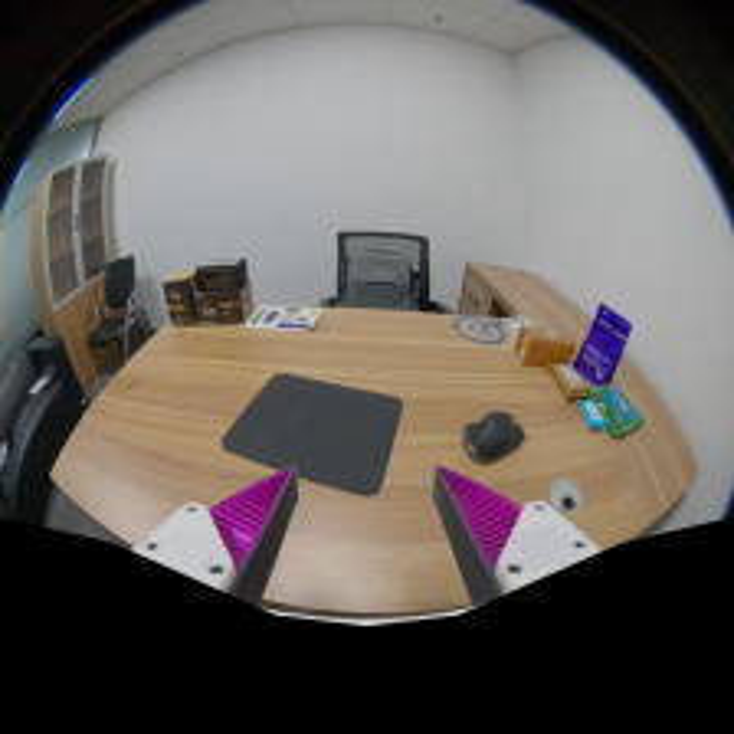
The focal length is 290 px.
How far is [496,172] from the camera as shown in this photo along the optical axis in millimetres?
1397

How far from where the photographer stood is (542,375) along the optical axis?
60.0 cm

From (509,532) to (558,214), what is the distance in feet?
5.52

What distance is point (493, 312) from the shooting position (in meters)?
1.18

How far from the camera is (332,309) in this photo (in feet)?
2.72

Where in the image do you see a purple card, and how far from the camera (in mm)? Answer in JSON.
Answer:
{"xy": [607, 342], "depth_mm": 527}

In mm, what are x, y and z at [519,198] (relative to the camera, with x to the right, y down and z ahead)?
(1018, -1124, 1472)

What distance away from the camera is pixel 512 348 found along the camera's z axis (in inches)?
27.30

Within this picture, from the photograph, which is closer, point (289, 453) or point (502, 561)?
point (502, 561)

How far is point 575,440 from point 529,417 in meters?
0.11

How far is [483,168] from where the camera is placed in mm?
1397

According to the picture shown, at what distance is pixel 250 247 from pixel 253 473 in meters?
1.80

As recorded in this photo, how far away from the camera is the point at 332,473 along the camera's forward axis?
379 mm

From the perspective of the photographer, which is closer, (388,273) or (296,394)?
(296,394)

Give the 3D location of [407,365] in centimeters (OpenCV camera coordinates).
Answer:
(8.6, -0.1, 60.9)

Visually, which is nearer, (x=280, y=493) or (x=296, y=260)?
(x=280, y=493)

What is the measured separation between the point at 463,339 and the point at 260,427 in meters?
0.54

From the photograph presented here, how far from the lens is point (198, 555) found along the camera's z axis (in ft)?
0.21

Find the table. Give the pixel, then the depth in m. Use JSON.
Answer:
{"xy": [149, 427], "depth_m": 0.402}
